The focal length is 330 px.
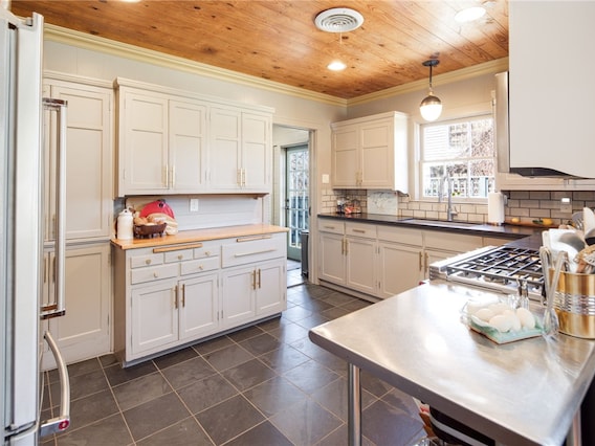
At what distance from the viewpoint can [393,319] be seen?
3.70ft

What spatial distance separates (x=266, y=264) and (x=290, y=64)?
206cm

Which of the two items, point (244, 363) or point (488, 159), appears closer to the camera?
point (244, 363)

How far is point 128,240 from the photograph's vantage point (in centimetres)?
270

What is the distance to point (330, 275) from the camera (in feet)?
14.6

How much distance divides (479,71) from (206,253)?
3.32 meters

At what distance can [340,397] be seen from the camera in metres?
2.11

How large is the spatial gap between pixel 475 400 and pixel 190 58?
3555 mm

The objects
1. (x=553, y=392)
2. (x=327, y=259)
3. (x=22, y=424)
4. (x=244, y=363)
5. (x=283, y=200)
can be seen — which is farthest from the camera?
(x=283, y=200)

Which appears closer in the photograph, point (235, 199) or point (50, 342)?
point (50, 342)

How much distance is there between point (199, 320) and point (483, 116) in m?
3.55

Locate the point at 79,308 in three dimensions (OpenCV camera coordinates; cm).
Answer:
(-171, 67, 261)

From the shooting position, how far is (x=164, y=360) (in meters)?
2.64

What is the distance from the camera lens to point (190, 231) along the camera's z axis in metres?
3.26

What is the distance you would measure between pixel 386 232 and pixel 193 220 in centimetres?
210

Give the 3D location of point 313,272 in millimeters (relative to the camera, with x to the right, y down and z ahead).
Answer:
(234, 711, 4703)

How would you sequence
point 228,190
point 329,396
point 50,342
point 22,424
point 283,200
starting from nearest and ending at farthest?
1. point 22,424
2. point 50,342
3. point 329,396
4. point 228,190
5. point 283,200

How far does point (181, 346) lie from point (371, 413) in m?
1.66

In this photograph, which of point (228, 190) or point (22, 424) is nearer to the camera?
point (22, 424)

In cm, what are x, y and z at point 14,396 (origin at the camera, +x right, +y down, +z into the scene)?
(-76, 46, 89)

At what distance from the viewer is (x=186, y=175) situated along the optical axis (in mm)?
3065

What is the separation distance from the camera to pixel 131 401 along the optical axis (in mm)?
2124

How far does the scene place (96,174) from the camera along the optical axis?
2663 mm
